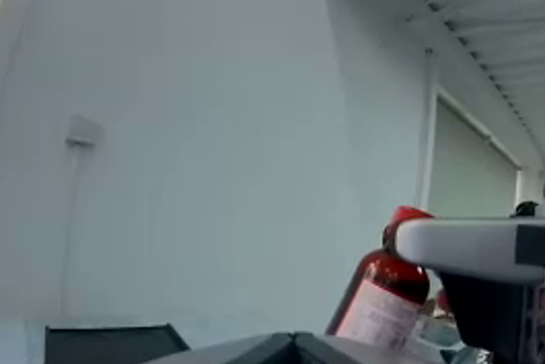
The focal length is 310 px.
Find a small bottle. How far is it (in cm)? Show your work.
Pixel: (387, 293)
Edge pixels: (359, 263), (427, 297)
Apparent size = √((427 - 359)² + (297 - 263)²) = 76 px
Actual size ≈ 4.4 cm
Depth = focal length · actual size / apparent size = 310 · 4.4 / 76 = 17.9 cm
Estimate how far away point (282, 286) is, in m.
1.37
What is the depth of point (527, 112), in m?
3.03
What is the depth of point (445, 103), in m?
2.57
